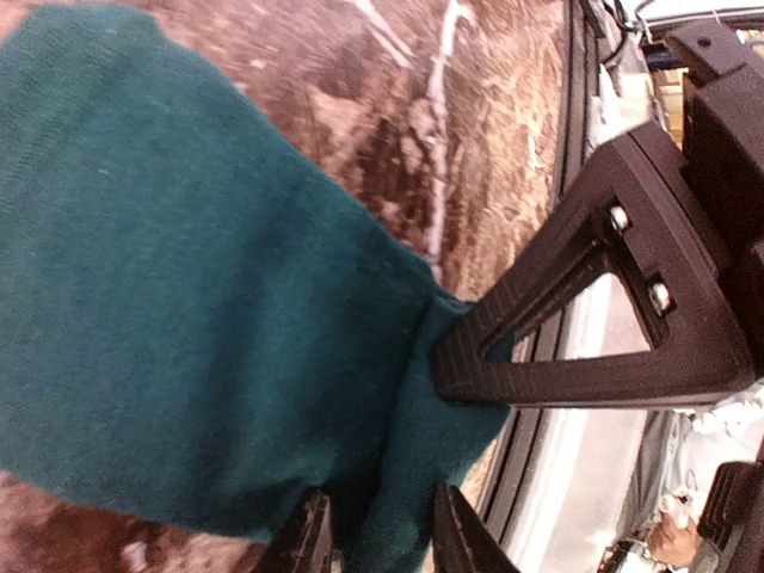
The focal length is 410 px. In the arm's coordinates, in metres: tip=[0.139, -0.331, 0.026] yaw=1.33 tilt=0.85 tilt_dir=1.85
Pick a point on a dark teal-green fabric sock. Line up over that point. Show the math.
Dark teal-green fabric sock: pixel (219, 333)
Spot straight below the gripper: (345, 483)
Gap right in the image ≈ -0.032 m
Gap up in the image ≈ 0.045 m
Image right, in the arm's axes = (cos(yaw), sin(yaw)) = (cos(1.33), sin(1.33)) = (0.238, 0.971)
Image up, in the arm's axes = (-sin(yaw), cos(yaw)) = (-0.971, 0.238)
Move = gap right · image right + gap up · image up = -0.032 · (0.238, 0.971) + 0.045 · (-0.971, 0.238) = (-0.051, -0.020) m
Goal = tip + move = (0.139, -0.331) + (-0.051, -0.020) = (0.088, -0.351) m
Length of the move = √((-0.051)² + (-0.020)²) = 0.055 m
Lined up to begin with (within 0.02 m)? 0.055 ≥ 0.02, so no
